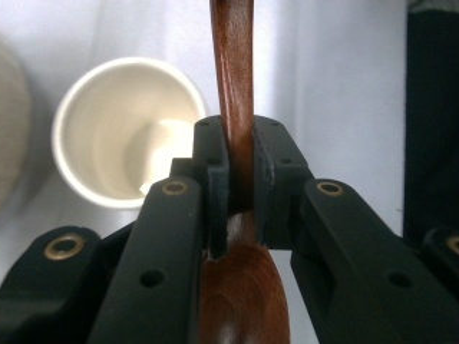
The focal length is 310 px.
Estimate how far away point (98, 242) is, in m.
0.067
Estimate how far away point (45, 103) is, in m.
0.205
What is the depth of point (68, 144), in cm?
12.8
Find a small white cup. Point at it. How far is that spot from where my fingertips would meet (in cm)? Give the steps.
Where the fingertips would meet: pixel (227, 158), depth ≈ 10.8 cm
Small white cup: pixel (132, 108), depth ≈ 16.6 cm
Forward = object depth - fingertip depth = 16.6 - 10.8 = 5.8 cm
Right of the fingertips ≈ -4.8 cm
Down from the fingertips ≈ -3.0 cm
Straight-line distance = sqrt(forward^2 + right^2 + down^2) = sqrt(5.8^2 + (-4.8)^2 + (-3.0)^2) = 8.1 cm
